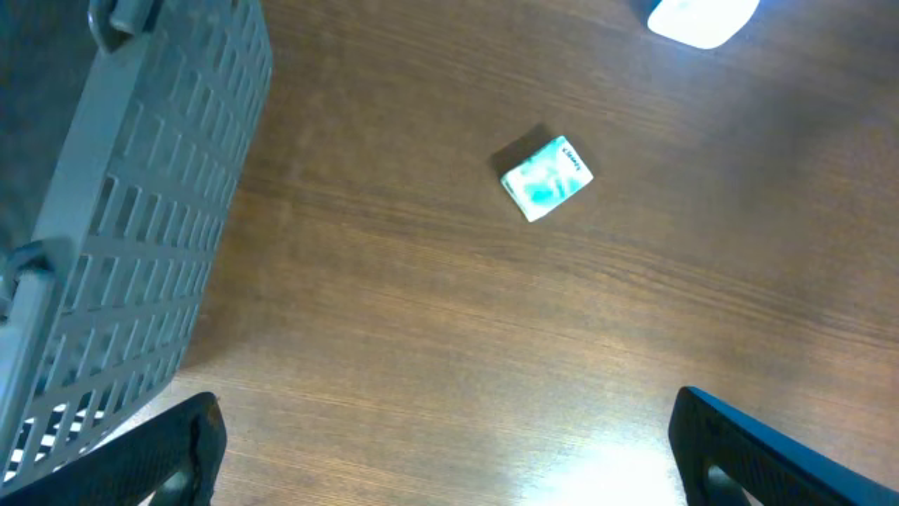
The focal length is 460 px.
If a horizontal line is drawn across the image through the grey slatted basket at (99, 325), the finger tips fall below it.
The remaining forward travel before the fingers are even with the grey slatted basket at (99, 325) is 125 mm.
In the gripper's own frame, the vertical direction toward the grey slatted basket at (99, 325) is down.
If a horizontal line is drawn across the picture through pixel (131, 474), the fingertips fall above it.
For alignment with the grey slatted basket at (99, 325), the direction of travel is left.
